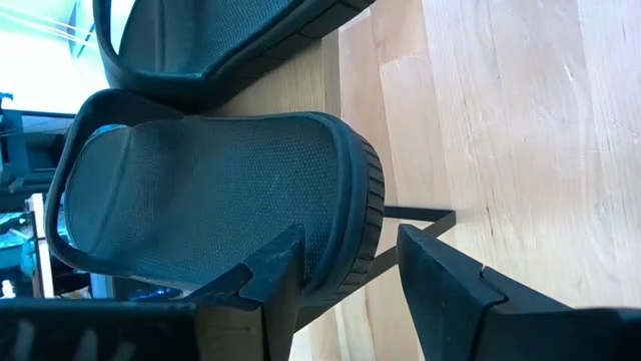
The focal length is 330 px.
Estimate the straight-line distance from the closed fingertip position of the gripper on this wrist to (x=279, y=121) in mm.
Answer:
57

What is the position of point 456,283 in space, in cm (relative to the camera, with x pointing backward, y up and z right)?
(-6.9, -2.1, 2.8)

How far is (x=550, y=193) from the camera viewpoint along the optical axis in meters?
0.213

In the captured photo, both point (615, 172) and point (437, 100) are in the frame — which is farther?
point (437, 100)

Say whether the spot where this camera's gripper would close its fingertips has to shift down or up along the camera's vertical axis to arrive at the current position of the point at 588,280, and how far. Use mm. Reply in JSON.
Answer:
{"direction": "down", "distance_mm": 41}

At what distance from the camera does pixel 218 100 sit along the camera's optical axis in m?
0.166

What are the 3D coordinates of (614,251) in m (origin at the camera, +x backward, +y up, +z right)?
(-0.193, -0.040, 0.175)

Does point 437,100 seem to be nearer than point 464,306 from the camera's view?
No

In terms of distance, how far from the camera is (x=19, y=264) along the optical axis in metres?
2.610

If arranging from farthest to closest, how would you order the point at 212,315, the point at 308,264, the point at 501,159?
the point at 501,159 > the point at 308,264 > the point at 212,315

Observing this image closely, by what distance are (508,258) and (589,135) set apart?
0.095 meters

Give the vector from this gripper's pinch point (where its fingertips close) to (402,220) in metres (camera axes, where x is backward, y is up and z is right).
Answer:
(-0.180, -0.012, 0.060)

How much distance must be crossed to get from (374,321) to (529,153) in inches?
8.04

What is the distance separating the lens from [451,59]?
0.250 meters

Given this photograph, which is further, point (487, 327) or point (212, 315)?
point (487, 327)

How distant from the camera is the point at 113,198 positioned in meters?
0.181

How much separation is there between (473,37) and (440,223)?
0.141 m

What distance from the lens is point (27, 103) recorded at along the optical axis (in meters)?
3.038

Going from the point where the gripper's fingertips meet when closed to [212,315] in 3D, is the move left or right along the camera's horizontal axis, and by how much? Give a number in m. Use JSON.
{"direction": "left", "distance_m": 0.022}

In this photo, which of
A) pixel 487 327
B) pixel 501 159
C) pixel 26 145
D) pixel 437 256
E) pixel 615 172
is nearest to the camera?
pixel 487 327

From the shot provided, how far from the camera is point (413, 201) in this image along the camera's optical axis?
280 mm

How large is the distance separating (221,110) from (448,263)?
138mm

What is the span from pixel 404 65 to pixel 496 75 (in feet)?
0.250

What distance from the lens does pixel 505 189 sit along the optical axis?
0.231m

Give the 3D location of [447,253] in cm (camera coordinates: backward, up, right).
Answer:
(-8.2, -1.7, 3.2)

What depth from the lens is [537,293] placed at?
6.4 cm
